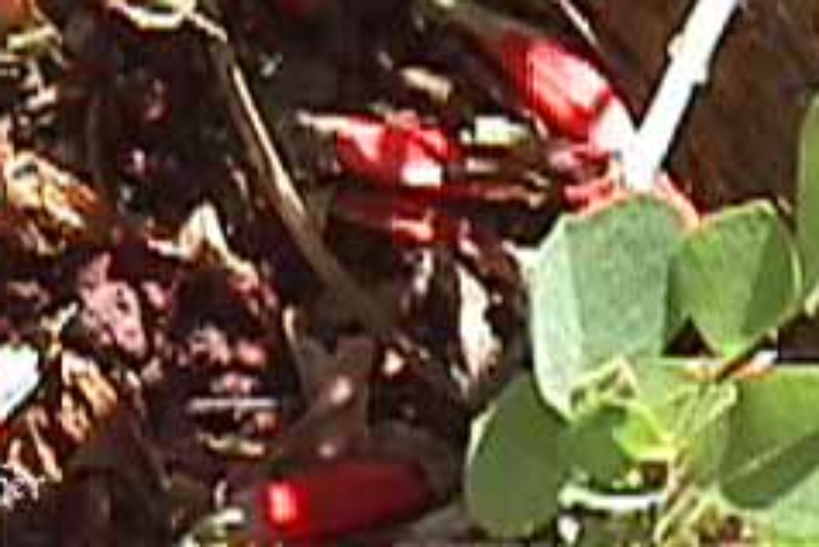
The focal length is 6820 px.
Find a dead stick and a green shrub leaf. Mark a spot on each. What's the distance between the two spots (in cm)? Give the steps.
Dead stick: pixel (283, 173), depth ≈ 117.2 cm
Green shrub leaf: pixel (600, 294), depth ≈ 93.6 cm
Difference across the image ≈ 2.8 cm
Depth difference = 117.2 - 93.6 = 23.6 cm
Distance = √(difference across the image² + depth difference²) = √(2.8² + 23.6²) = 23.8 cm
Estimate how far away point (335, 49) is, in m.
1.221
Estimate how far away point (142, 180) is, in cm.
119.9
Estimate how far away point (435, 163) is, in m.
1.185
